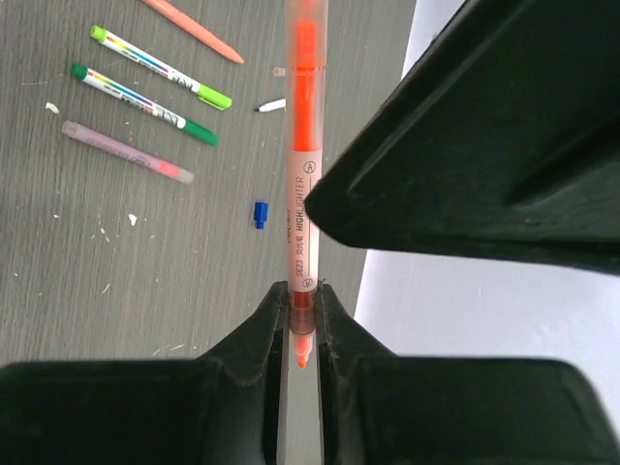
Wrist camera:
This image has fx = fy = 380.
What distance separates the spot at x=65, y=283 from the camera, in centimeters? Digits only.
30
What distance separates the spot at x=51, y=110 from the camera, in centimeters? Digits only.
27
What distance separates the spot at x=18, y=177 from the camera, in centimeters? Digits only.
26
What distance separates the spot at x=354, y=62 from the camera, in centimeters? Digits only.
59
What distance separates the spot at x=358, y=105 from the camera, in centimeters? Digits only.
63
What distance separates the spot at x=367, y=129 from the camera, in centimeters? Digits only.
6
